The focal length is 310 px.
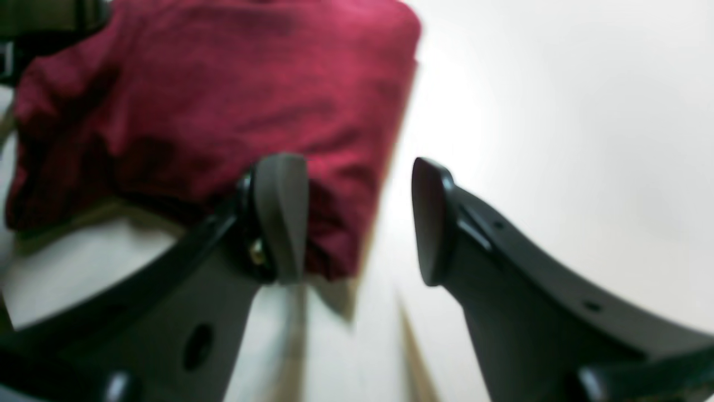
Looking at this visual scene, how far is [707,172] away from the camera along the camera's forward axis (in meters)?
0.157

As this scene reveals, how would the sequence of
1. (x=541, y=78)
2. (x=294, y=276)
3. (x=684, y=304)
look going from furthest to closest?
(x=541, y=78) > (x=684, y=304) > (x=294, y=276)

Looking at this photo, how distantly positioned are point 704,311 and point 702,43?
0.173 m

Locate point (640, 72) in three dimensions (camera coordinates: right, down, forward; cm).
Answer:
(17.2, -7.8, 18.3)

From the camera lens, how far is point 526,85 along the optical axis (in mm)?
184

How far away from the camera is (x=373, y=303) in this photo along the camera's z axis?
14.3 cm

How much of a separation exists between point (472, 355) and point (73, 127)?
0.232m

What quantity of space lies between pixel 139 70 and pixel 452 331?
0.699 ft

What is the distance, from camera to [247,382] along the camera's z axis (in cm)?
13.3

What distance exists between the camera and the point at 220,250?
0.073 metres

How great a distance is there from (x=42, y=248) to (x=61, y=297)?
33mm

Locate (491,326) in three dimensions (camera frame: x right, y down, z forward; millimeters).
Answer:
(31, 29, 71)

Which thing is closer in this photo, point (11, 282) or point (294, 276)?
point (294, 276)

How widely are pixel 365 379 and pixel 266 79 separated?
0.159 metres

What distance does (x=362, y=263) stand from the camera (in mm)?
150

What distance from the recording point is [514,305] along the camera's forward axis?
0.062 m

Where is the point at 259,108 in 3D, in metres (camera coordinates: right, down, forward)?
(-0.053, -0.050, 0.164)

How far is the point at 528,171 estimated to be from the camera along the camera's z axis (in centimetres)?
16.3

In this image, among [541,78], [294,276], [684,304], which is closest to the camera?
[294,276]

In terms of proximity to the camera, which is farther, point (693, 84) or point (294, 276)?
point (693, 84)

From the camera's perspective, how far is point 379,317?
0.140m

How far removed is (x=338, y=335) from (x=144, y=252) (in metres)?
0.109
